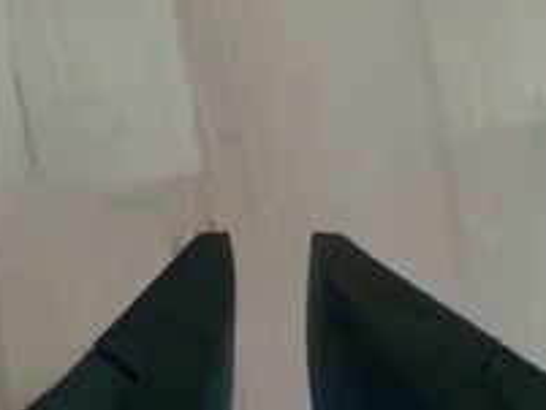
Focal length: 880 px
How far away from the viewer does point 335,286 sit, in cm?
Looks like 9.7cm.
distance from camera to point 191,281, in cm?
About 8.7cm.
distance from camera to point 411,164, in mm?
Close to 342mm.
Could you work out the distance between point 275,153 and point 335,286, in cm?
Around 24.8cm.
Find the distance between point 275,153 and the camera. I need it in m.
Maybe 0.344m.
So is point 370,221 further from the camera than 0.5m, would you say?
No.
